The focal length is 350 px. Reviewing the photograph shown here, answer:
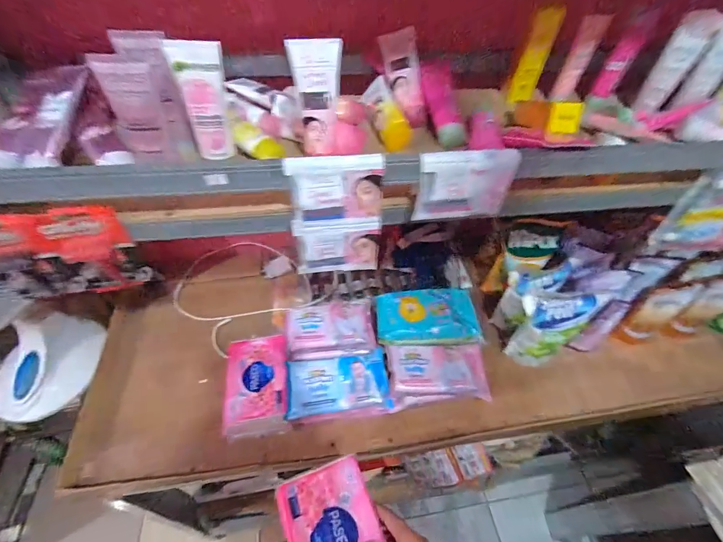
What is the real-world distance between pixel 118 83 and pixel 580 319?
794mm

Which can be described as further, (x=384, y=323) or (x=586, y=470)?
(x=586, y=470)

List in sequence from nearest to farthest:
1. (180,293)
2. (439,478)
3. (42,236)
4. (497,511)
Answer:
(42,236) → (180,293) → (439,478) → (497,511)

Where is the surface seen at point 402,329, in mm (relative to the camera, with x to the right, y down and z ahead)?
(79, 111, 677)

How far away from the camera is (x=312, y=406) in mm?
610

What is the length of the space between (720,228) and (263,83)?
74.9 cm

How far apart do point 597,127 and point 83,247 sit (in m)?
0.749

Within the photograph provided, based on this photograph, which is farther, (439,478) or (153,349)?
(439,478)

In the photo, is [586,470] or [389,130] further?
[586,470]

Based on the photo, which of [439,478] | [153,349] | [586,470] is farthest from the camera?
[586,470]

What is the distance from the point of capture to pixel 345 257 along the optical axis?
19.06 inches

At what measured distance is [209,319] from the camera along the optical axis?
2.621 ft

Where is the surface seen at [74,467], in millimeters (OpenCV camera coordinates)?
(-502, 343, 620)

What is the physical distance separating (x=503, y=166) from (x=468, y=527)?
4.203ft

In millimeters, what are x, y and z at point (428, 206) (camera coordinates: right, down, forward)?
(82, -78, 433)

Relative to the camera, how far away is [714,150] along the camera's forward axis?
1.521ft

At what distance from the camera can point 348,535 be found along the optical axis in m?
0.446

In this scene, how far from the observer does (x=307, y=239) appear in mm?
441

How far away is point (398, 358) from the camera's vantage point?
0.655 metres

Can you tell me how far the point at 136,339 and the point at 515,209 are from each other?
847 mm

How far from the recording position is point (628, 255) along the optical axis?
0.747m

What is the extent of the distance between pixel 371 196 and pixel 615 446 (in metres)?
1.114

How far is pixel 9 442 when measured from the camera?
109.8 cm
